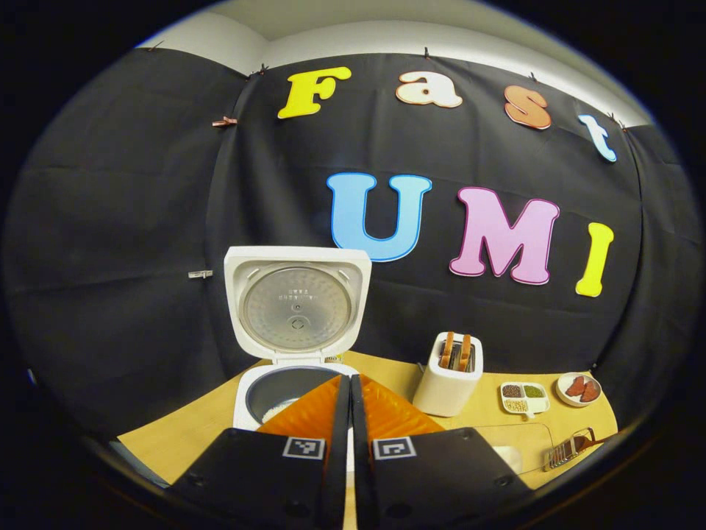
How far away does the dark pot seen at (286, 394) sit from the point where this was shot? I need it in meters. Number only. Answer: 0.377
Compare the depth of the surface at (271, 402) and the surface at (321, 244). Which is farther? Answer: surface at (321, 244)
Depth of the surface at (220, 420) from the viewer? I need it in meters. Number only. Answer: 0.332
